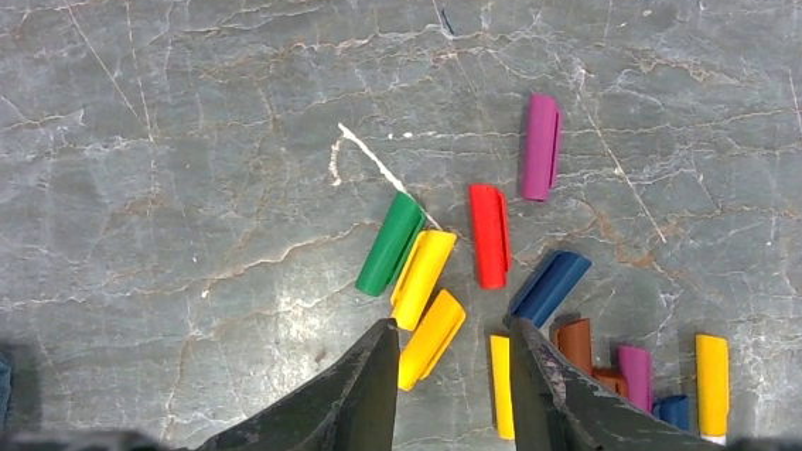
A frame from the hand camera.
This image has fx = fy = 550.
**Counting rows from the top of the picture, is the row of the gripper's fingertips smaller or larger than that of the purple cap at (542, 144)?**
Larger.

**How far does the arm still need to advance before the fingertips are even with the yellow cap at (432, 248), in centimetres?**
About 6.0 cm.

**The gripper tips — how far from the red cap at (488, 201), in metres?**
About 0.081 m.

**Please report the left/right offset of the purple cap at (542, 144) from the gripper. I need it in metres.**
Right: 0.035 m.

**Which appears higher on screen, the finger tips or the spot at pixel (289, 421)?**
The finger tips.

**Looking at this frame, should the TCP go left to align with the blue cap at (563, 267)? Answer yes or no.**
No.

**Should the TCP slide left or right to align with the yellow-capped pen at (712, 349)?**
Right.

